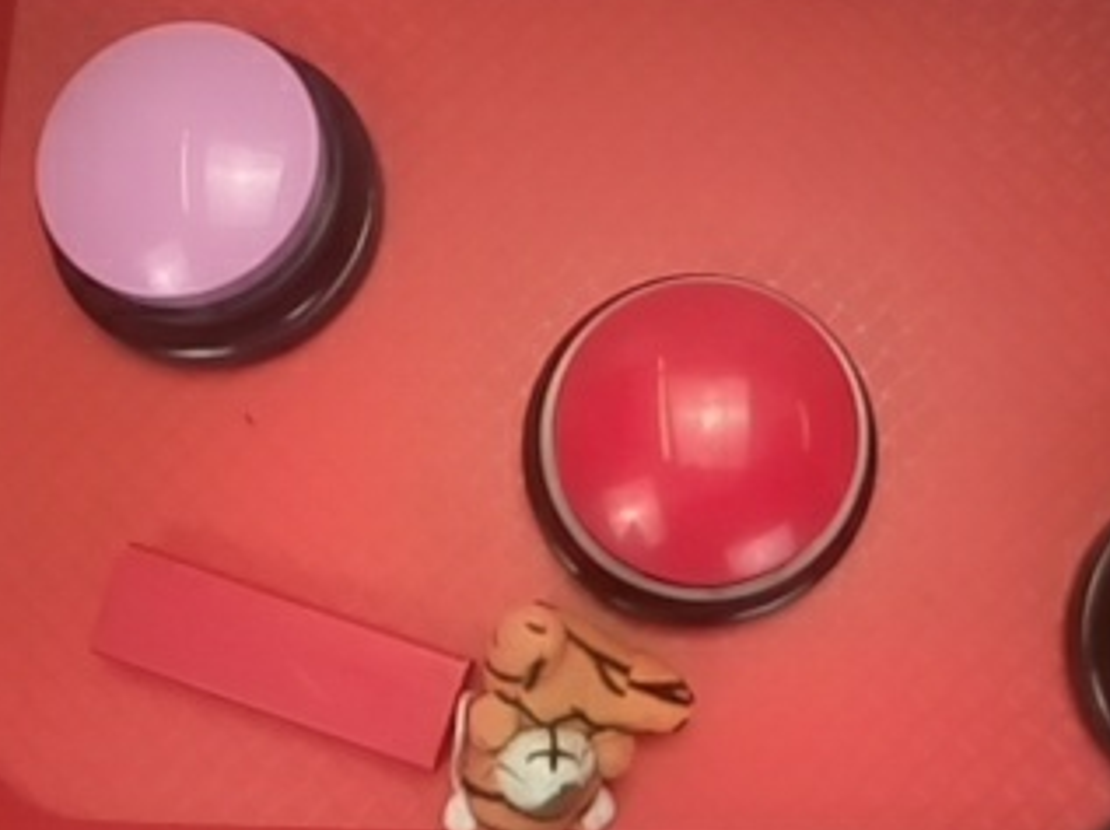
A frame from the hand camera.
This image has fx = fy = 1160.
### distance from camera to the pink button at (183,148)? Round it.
Around 11 inches

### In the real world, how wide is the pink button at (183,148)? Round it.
Around 3 inches

